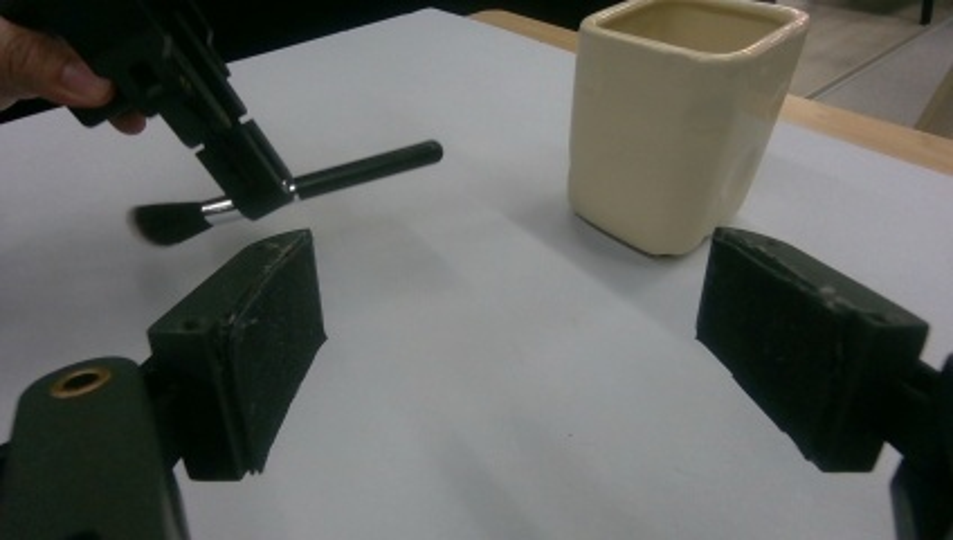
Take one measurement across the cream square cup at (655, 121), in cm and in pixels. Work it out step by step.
Physical size ≈ 9.5 cm
Endpoints: (574, 111), (768, 136)
Apparent size = sqrt((768 - 574)^2 + (136 - 111)^2) = 196 px
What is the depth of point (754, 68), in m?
0.192
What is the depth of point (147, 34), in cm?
16.7
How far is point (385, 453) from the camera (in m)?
0.190
